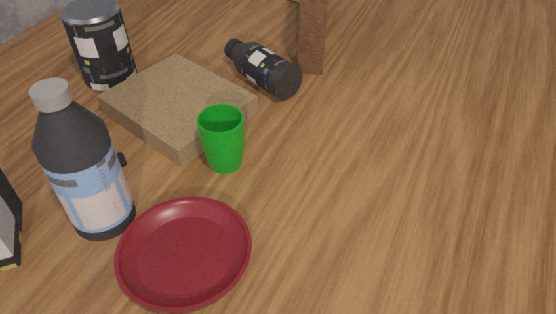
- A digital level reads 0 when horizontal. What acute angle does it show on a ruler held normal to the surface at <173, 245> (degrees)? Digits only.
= 90
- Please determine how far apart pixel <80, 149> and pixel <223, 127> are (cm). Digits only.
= 18.1
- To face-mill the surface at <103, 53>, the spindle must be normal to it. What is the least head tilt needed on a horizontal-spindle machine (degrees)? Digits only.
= 0
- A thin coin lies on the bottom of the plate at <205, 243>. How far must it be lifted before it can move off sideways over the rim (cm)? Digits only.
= 1.1
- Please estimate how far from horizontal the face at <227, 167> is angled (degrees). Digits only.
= 80
